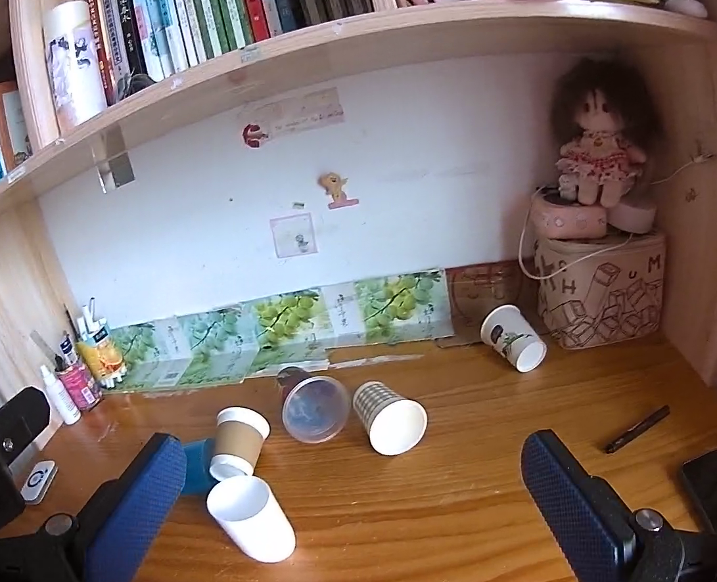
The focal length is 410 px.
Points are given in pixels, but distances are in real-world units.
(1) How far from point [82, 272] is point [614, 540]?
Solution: 94.2 cm.
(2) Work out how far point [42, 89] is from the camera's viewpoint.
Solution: 32.2 cm.
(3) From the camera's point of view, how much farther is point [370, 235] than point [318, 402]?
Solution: 13.3 cm.
